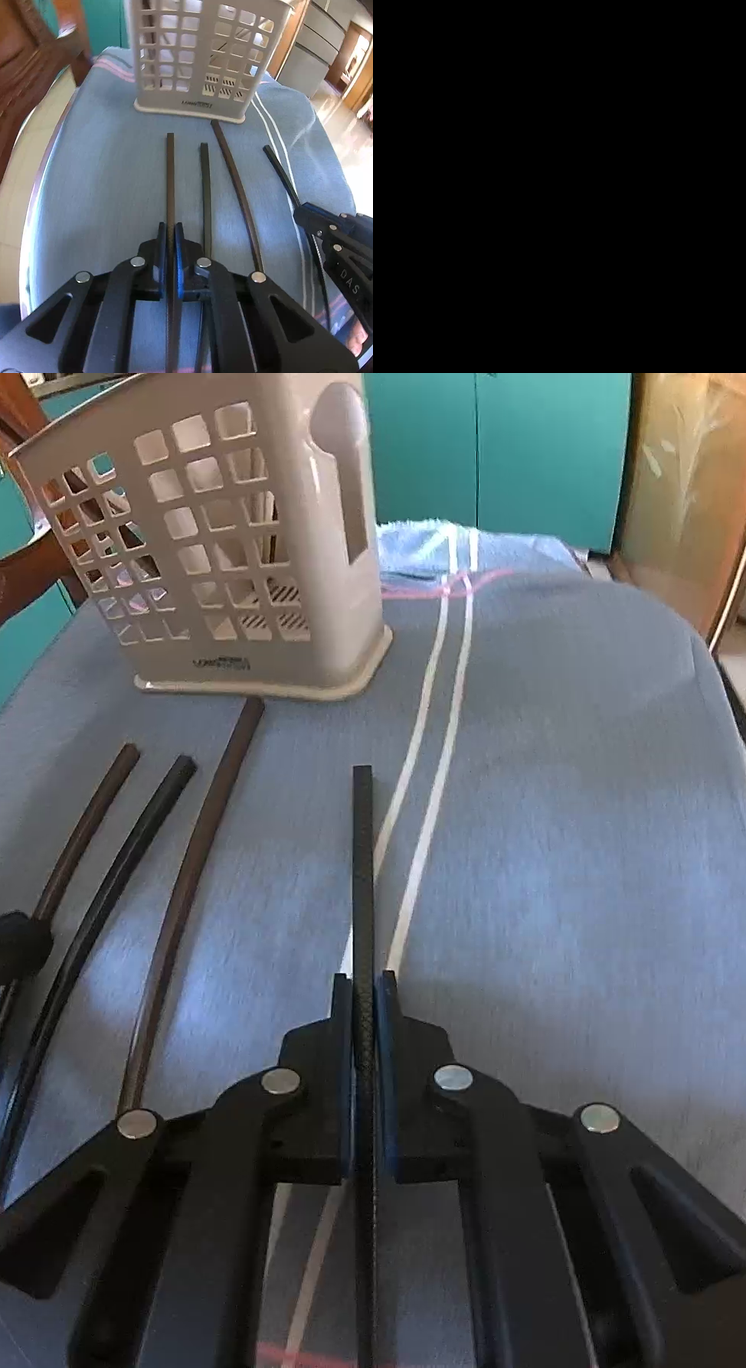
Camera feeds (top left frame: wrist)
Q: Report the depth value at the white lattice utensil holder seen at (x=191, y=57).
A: It's roughly 4.6 in from the lens.
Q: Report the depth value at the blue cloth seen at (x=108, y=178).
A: It's roughly 5.1 in from the lens.
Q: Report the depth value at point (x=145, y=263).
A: It's roughly 3.0 in from the lens.
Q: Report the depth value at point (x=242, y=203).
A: It's roughly 5.5 in from the lens.
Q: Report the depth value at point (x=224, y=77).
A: It's roughly 5.3 in from the lens.
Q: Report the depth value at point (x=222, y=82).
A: It's roughly 5.5 in from the lens.
